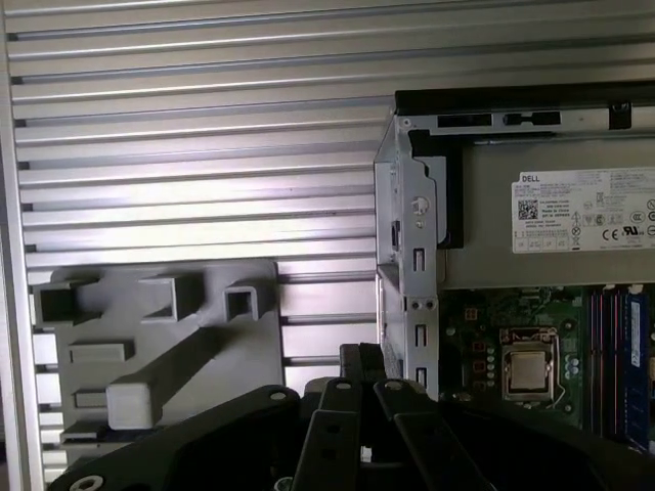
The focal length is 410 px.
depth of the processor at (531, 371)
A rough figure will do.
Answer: About 354 mm.
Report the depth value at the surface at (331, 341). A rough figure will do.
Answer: I'd estimate 378 mm.
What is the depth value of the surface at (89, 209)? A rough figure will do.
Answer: Looks like 384 mm.
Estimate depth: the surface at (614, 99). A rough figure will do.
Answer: Around 196 mm.
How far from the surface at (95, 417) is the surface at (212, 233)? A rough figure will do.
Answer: roughly 212 mm
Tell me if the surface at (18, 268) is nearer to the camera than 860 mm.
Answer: yes
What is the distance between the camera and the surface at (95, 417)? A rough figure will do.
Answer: 386 mm from the camera.
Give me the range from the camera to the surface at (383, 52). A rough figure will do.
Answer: Maybe 358 mm.
